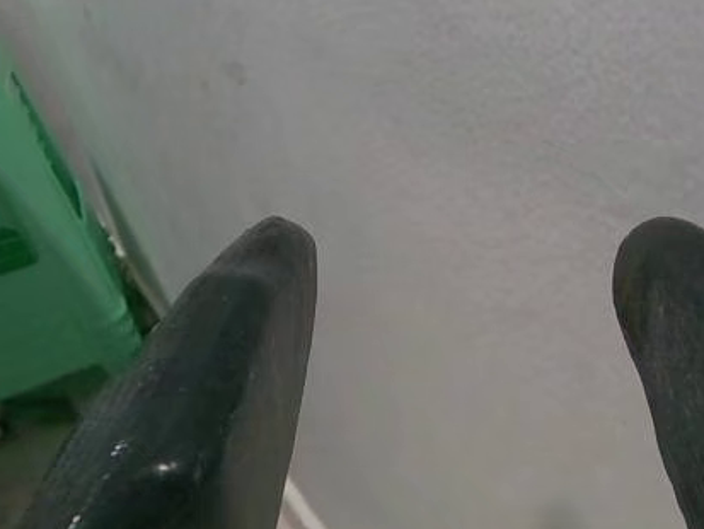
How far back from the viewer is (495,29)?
21.7 centimetres

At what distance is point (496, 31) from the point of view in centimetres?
21.7

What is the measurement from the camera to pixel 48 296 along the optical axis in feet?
3.368

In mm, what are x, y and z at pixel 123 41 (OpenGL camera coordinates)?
(-222, 218, -684)

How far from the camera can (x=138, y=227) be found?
100.8 cm

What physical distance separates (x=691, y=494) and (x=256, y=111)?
39.8 cm

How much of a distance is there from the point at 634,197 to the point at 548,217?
4.2 centimetres

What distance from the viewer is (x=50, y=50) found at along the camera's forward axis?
107.7 cm

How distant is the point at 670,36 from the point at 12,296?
3.311 ft

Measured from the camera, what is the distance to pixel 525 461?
1.080 ft

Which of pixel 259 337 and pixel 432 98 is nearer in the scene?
pixel 259 337

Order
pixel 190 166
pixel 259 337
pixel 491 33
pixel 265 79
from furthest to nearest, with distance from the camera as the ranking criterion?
1. pixel 190 166
2. pixel 265 79
3. pixel 491 33
4. pixel 259 337

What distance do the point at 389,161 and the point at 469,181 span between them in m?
0.059

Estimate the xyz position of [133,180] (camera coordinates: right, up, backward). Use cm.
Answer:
(-28.2, 11.1, -92.1)

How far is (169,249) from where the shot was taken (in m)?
0.897

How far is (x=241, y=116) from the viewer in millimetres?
475

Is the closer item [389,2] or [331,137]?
[389,2]

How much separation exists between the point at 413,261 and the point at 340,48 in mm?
107

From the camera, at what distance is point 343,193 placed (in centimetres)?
38.1

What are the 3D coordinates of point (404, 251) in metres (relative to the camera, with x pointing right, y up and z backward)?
(0.026, 0.007, -0.345)

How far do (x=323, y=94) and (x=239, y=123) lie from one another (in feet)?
0.477

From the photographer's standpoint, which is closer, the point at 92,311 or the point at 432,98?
the point at 432,98

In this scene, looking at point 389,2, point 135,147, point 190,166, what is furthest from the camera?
point 135,147
